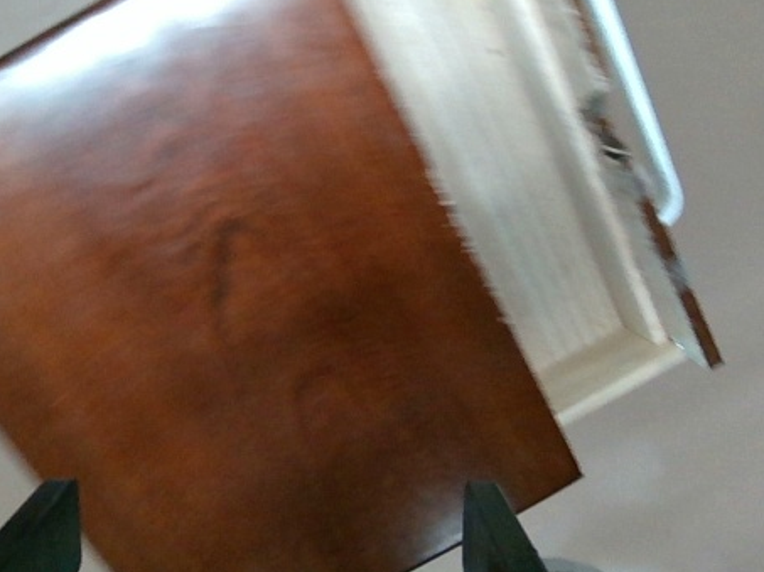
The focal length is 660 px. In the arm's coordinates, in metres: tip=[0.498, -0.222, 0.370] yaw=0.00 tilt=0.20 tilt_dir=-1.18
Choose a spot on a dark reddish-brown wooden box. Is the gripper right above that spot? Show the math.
Dark reddish-brown wooden box: pixel (208, 277)
Going straight down, the gripper lands at: (266, 285)
Error right in the picture ≈ -0.028 m
Error up in the picture ≈ 0.006 m
Picture right, in the arm's axes = (cos(yaw), sin(yaw)) = (cos(0.00), sin(0.00)) = (1.000, 0.000)
Picture up, in the arm's axes = (-sin(yaw), cos(yaw)) = (0.000, 1.000)
Move = error right * picture right + error up * picture up = -0.028 * (1.000, 0.000) + 0.006 * (0.000, 1.000) = (-0.028, 0.006) m
Target = tip + move = (0.498, -0.222) + (-0.028, 0.006) = (0.470, -0.216) m
Length of the move = sqrt((-0.028)^2 + 0.006^2) = 0.029 m
Lined up (within 0.02 m)? 0.029 >= 0.02, so no
